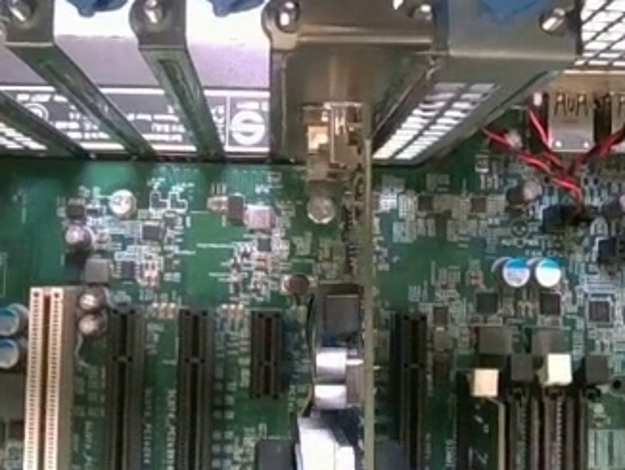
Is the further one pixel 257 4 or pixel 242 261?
pixel 242 261

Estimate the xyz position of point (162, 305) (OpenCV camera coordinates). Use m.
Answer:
(-0.044, 0.020, 0.217)

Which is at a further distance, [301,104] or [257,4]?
[301,104]

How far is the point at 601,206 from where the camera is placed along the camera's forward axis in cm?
22.5

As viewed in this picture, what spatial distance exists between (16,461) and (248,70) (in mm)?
143

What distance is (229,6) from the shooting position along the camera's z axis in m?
0.11

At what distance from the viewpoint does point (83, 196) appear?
217mm

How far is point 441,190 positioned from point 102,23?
13.2 cm

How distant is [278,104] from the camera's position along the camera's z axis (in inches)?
6.06

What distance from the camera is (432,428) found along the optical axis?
0.725 ft

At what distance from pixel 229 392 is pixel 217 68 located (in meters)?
0.12

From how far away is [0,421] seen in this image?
0.21 meters

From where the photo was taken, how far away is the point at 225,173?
220 mm

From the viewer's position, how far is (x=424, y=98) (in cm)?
14.2

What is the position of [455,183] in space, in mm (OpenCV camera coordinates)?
(42, -15, 225)

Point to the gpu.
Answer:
(330, 350)

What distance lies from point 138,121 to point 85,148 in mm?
40

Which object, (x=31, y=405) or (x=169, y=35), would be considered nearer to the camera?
(x=169, y=35)
